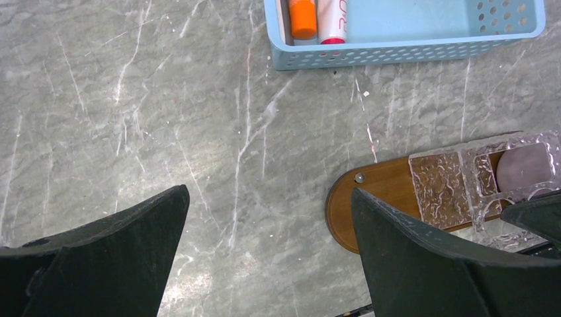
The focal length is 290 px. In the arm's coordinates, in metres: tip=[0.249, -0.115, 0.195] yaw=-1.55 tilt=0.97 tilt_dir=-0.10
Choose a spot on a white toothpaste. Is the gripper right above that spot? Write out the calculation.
White toothpaste: pixel (333, 16)
Spot straight below the gripper: (246, 186)
Error right in the picture ≈ 0.088 m
Error up in the picture ≈ 0.190 m
Picture right, in the arm's axes = (cos(yaw), sin(yaw)) = (cos(-1.55), sin(-1.55)) = (0.021, -1.000)
Picture up, in the arm's axes = (-sin(yaw), cos(yaw)) = (1.000, 0.021)
Move = error right × picture right + error up × picture up = 0.088 × (0.021, -1.000) + 0.190 × (1.000, 0.021) = (0.192, -0.084) m
Goal = tip + move = (0.249, -0.115) + (0.192, -0.084) = (0.441, -0.199) m
Distance to move = √(0.192² + (-0.084)²) = 0.210 m
Lined up (within 0.02 m)? 0.210 ≥ 0.02, so no
